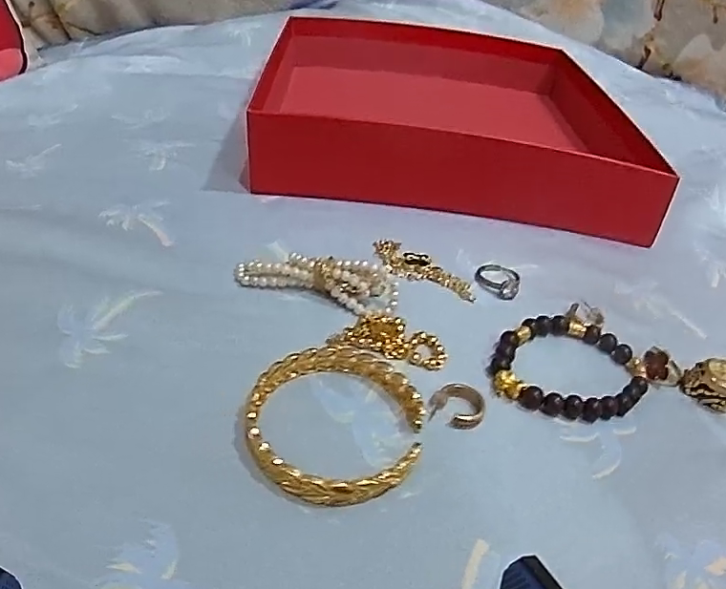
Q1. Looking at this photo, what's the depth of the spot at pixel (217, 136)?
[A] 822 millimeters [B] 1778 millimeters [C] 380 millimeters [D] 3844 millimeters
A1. C

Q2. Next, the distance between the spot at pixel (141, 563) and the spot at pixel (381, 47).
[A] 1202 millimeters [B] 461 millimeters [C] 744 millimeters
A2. B

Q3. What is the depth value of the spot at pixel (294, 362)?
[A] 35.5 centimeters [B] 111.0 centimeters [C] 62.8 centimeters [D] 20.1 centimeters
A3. D

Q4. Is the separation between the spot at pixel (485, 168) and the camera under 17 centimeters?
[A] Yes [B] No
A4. B

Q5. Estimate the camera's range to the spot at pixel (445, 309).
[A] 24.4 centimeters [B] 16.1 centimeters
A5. A

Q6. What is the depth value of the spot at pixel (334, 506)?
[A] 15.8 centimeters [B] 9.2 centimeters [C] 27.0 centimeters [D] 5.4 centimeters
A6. A

